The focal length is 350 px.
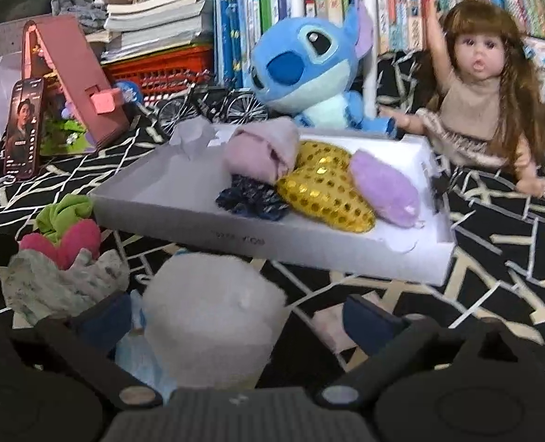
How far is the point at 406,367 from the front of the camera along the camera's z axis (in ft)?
0.230

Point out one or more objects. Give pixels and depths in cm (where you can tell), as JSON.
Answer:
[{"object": "white fluffy ball", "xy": [214, 316]}, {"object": "white tray", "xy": [244, 237], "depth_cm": 24.8}]

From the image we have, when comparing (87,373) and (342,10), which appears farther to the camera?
(342,10)

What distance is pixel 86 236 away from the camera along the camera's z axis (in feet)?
0.736

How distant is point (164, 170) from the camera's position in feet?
1.264

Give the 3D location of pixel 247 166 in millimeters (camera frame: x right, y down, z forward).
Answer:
(-20, -43, 272)

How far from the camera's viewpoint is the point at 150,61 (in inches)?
20.39

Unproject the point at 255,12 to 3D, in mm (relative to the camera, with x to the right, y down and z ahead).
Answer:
(-20, -326, 476)

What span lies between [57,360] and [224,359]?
0.228 feet

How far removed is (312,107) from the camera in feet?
1.373

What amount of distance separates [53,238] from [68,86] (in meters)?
0.341

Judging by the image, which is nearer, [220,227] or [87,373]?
[87,373]

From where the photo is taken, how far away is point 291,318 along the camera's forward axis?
0.204 m

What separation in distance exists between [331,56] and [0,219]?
0.440 m

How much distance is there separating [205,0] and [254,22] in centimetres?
8.5

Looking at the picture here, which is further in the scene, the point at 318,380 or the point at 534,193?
the point at 534,193

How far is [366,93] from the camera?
47.0 centimetres

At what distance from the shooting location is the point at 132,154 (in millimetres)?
471
